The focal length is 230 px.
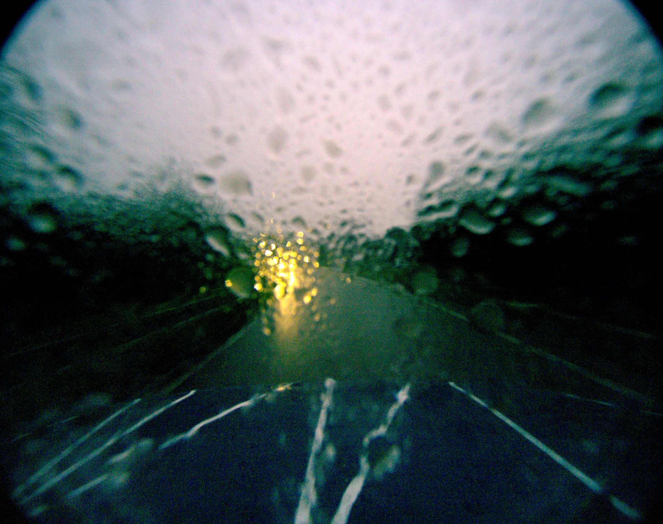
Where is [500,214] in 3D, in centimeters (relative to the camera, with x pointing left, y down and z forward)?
(-984, -292, 1365)

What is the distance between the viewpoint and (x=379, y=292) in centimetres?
1250

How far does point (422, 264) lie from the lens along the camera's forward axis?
2457 cm

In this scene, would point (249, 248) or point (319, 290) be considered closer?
point (319, 290)

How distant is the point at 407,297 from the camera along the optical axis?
10465 millimetres

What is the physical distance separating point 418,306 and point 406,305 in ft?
1.42

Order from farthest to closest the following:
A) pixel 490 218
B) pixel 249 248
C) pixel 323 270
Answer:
pixel 249 248
pixel 323 270
pixel 490 218

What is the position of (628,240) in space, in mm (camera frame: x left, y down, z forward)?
(-10003, -825, 7864)

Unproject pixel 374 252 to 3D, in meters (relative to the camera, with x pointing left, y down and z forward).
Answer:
(-13.59, -3.99, 76.23)

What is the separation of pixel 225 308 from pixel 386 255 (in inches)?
2771

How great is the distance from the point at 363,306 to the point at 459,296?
5.25 meters

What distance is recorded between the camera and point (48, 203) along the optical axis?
3732 centimetres

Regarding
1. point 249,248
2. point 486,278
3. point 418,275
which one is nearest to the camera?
point 486,278

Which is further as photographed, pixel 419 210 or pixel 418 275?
pixel 419 210

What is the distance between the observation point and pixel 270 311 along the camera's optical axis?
8282mm

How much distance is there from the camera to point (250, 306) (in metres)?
8.57

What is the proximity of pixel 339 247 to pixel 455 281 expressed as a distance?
60.9m

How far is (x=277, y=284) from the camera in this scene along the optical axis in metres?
15.9

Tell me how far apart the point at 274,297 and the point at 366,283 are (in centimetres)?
816

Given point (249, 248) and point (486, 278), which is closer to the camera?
point (486, 278)

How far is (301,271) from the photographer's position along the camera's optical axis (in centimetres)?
3239

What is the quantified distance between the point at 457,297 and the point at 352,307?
17.4 feet

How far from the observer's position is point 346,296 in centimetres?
1193
